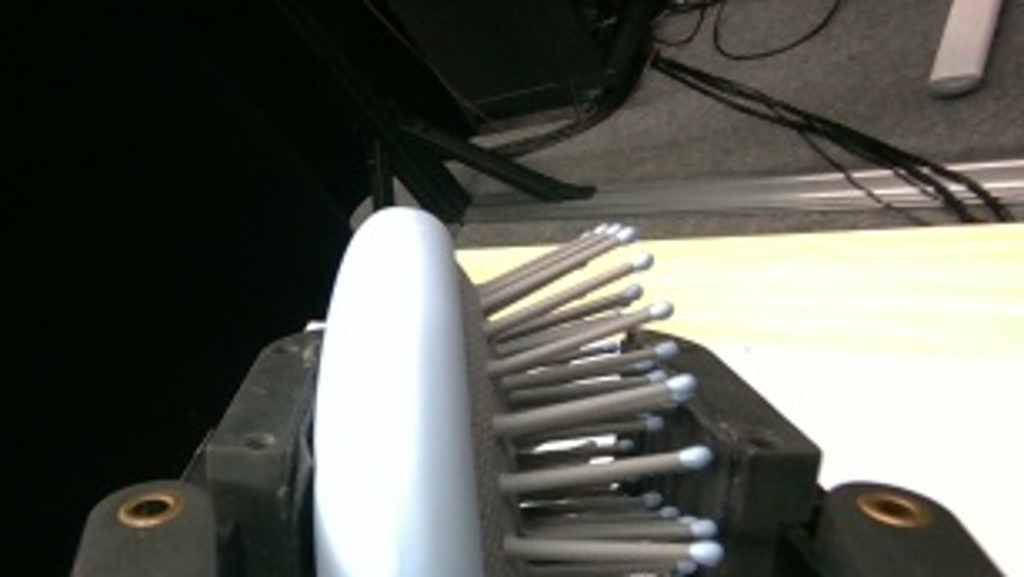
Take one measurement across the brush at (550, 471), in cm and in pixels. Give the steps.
Physical span ≈ 4.2 cm
Opposite edges: (317, 476), (708, 468)
Span in the image = sqrt((708 - 317)^2 + (476 - 468)^2) = 391 px
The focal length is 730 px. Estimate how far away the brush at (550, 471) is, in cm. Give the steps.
Depth = focal length * physical span / span in the image = 730 * 4.2 / 391 = 7.8 cm
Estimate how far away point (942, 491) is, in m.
0.31
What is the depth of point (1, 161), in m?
1.09
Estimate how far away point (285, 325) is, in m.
1.56
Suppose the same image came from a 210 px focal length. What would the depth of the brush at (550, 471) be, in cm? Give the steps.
Depth = focal length * physical span / span in the image = 210 * 4.2 / 391 = 2.3 cm
